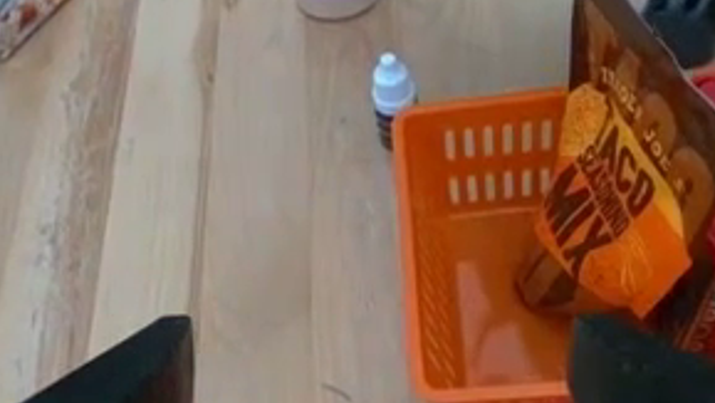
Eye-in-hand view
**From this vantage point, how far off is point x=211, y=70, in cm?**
40.2

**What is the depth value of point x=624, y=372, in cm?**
9.2

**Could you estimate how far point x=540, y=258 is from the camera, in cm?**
28.7

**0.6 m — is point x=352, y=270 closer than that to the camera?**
yes

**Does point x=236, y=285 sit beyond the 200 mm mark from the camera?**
yes

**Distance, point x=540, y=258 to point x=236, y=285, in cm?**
12.3

